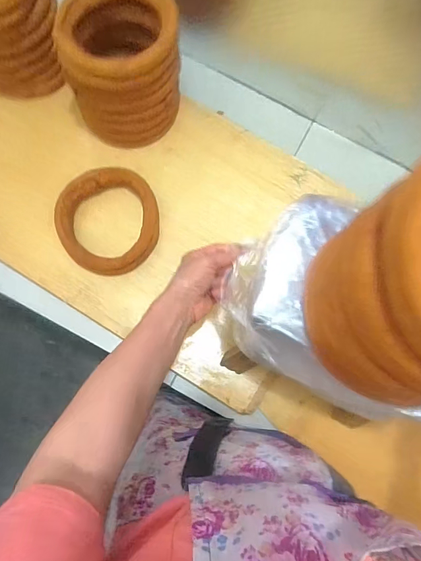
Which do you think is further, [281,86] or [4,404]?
[4,404]

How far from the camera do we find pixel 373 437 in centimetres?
56.0

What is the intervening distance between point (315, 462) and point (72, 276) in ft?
1.413

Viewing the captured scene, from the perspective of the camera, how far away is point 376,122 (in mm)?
666

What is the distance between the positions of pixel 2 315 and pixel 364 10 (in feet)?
4.411

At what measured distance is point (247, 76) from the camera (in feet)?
2.329

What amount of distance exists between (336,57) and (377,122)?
128mm

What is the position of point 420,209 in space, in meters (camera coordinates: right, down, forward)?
(0.114, -0.038, 0.214)

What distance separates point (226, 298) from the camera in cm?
46.0

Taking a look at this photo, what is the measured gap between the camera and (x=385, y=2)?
1.962 feet

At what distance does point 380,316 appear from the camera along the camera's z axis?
241mm

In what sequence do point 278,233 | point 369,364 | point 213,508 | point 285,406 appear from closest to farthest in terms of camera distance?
point 213,508 → point 369,364 → point 278,233 → point 285,406

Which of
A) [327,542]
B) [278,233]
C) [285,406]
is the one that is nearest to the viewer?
[327,542]

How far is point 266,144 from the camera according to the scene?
2.201 ft

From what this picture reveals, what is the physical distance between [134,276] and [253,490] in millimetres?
401

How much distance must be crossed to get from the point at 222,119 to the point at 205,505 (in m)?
0.603

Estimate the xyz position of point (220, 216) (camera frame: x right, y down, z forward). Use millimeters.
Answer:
(15, -102, 622)

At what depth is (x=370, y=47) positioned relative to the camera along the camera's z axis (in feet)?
2.090

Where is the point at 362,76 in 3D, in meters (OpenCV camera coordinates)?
(0.250, -0.335, 0.660)

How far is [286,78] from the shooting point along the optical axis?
0.701 metres

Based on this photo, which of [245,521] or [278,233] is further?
[278,233]

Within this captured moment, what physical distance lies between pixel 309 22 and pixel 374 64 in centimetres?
12.9

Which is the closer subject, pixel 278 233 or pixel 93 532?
pixel 93 532
